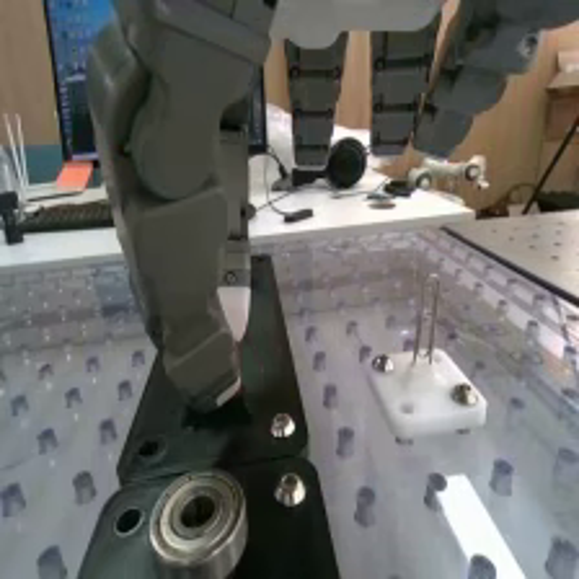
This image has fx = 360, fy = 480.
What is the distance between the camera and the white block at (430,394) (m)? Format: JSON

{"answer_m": 0.148}

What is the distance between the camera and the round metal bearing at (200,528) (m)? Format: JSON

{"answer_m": 0.084}

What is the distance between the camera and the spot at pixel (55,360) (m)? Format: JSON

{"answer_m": 0.202}

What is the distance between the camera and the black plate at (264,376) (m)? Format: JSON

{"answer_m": 0.163}

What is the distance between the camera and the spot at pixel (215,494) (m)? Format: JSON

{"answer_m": 0.093}

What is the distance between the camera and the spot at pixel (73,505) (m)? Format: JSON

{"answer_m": 0.123}

